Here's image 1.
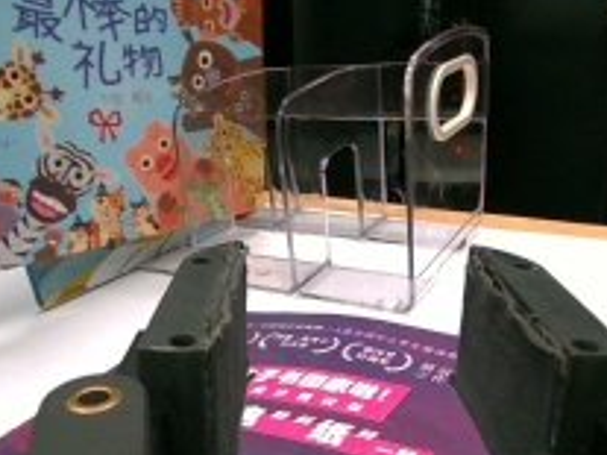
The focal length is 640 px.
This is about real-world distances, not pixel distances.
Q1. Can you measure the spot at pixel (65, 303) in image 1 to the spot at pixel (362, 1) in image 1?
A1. They're about 53.0 inches apart.

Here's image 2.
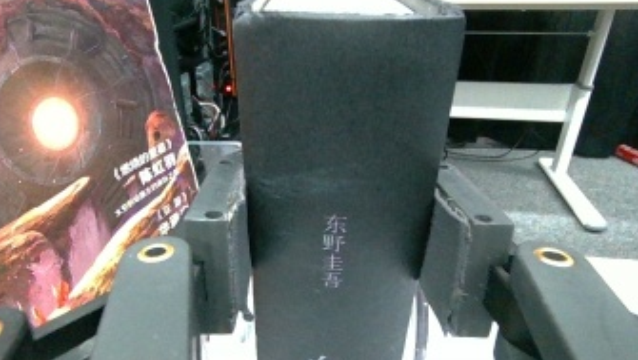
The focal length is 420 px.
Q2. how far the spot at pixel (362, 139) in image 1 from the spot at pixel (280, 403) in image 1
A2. About 10.9 inches, straight-line.

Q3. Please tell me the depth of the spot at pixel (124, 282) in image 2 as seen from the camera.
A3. I'd estimate 2.4 inches.

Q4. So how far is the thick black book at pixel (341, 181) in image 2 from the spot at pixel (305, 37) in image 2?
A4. Somewhere around 1.1 inches.

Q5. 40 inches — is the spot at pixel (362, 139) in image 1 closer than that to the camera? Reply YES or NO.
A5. YES

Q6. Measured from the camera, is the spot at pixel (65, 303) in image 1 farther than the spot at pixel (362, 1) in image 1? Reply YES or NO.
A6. NO

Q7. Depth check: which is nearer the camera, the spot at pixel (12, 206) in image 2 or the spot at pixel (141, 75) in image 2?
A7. The spot at pixel (12, 206) in image 2 is nearer the lens.

